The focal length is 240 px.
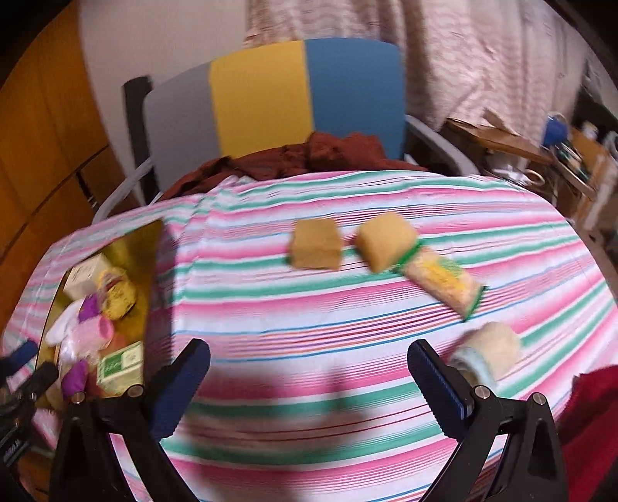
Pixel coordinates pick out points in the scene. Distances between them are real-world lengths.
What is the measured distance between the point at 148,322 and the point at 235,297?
10.8 centimetres

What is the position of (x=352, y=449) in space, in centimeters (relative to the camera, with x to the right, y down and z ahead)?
(3.7, 14.9, 15.5)

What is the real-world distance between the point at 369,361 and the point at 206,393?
0.530 feet

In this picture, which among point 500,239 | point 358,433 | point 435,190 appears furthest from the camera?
point 435,190

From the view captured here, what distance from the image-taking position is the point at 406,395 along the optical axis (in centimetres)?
18.1

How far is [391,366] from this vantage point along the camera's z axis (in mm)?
203

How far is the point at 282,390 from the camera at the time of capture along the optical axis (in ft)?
0.649

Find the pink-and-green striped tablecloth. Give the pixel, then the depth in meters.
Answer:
[348, 336], 0.230 meters

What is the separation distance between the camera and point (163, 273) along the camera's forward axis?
259mm

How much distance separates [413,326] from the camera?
8.94 inches

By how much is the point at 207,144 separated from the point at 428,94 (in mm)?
926

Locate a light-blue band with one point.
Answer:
(477, 365)

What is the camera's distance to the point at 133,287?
0.987 ft

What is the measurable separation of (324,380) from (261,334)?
0.264 feet

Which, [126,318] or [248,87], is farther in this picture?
[248,87]

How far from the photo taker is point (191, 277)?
0.287 meters

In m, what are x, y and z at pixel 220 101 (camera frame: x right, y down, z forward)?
(-0.347, -0.671, 0.722)

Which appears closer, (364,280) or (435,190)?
(364,280)

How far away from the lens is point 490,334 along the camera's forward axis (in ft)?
0.545
